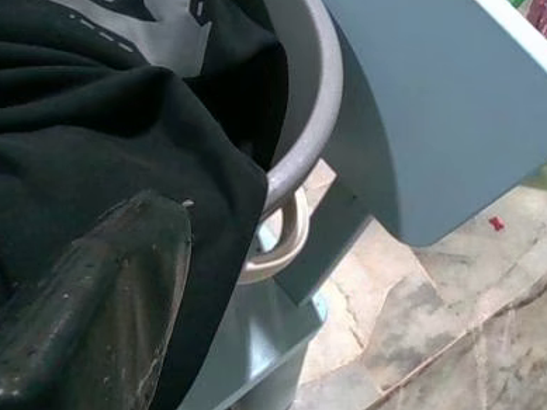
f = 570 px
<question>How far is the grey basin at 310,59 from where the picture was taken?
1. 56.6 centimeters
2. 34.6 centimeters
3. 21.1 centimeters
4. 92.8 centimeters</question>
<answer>2</answer>
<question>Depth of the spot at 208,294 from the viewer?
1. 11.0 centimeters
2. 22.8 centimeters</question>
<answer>2</answer>
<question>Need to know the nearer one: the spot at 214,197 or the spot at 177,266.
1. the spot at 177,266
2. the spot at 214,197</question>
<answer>1</answer>
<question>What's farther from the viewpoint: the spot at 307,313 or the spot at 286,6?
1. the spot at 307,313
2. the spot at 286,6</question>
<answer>1</answer>
